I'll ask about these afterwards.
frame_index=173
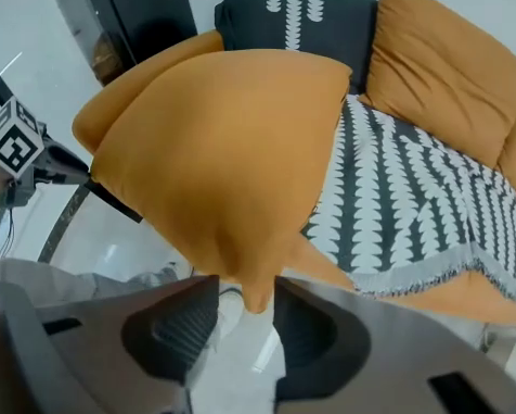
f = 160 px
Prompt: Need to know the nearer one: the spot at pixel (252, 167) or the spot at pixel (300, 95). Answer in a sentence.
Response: Of the spot at pixel (252, 167) and the spot at pixel (300, 95), nearest the camera position is the spot at pixel (252, 167).

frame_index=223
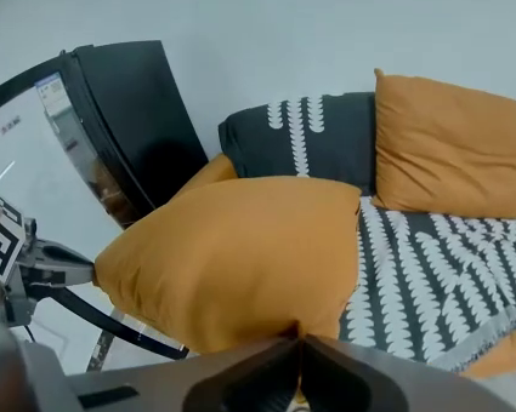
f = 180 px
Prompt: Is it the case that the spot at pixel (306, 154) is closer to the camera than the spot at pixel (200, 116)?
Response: yes

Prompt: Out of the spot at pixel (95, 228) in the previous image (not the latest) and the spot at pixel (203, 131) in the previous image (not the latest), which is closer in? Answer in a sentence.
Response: Of the spot at pixel (95, 228) in the previous image (not the latest) and the spot at pixel (203, 131) in the previous image (not the latest), the lower depth value goes to the spot at pixel (203, 131) in the previous image (not the latest).

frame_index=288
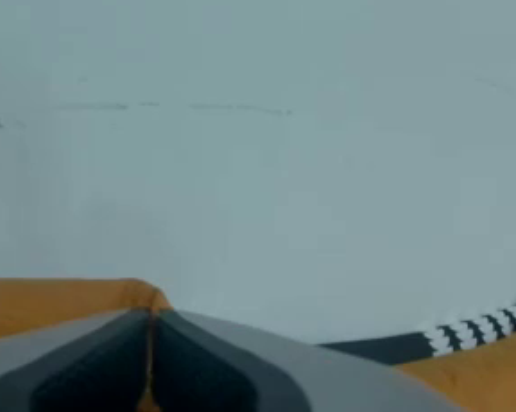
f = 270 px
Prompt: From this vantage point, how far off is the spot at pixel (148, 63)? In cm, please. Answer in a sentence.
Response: Relative to the camera, the spot at pixel (148, 63) sits at a depth of 23.2 centimetres.

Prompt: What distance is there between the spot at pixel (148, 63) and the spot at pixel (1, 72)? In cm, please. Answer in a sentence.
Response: The distance separating the spot at pixel (148, 63) and the spot at pixel (1, 72) is roughly 17.4 centimetres.

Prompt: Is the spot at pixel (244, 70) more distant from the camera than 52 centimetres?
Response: no

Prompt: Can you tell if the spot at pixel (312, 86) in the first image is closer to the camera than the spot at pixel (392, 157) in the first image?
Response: yes

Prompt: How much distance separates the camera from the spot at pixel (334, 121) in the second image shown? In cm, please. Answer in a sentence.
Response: From the lens, the spot at pixel (334, 121) in the second image shown is about 52.9 centimetres away.

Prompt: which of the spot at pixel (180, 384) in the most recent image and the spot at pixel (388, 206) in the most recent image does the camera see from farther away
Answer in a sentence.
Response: Of the spot at pixel (180, 384) in the most recent image and the spot at pixel (388, 206) in the most recent image, the more distant from the viewpoint is the spot at pixel (388, 206) in the most recent image.

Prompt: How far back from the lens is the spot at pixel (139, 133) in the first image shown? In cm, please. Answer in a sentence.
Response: The spot at pixel (139, 133) in the first image shown sits 18.2 centimetres from the camera.

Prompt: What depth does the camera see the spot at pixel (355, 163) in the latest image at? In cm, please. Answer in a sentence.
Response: In camera coordinates, the spot at pixel (355, 163) in the latest image has a depth of 32.2 centimetres.

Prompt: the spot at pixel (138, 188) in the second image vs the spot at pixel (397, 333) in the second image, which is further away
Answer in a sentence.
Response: Comparing the spot at pixel (138, 188) in the second image with the spot at pixel (397, 333) in the second image, the object at greater depth is the spot at pixel (138, 188) in the second image.

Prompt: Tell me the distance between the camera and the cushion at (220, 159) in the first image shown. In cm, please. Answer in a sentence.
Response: The estimated depth of the cushion at (220, 159) in the first image shown from the camera is 15.8 centimetres.

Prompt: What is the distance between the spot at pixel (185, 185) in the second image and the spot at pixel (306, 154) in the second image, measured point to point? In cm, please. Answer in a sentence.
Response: The segment joining the spot at pixel (185, 185) in the second image and the spot at pixel (306, 154) in the second image has a length of 38.5 centimetres.

